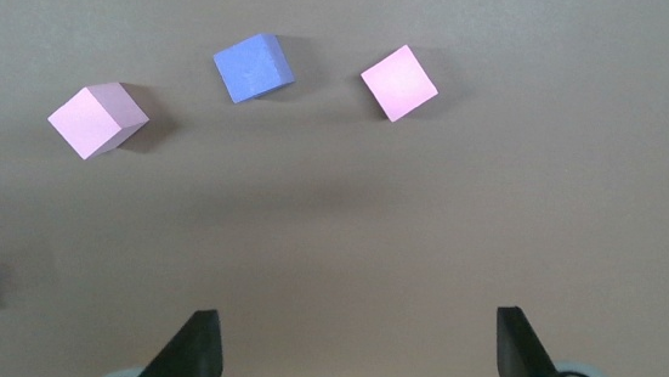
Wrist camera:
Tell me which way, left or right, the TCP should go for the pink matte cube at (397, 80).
From what I can see, right.

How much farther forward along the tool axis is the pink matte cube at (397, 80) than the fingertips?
Something like 35.2 centimeters.

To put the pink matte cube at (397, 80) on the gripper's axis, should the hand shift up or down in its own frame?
It's up.

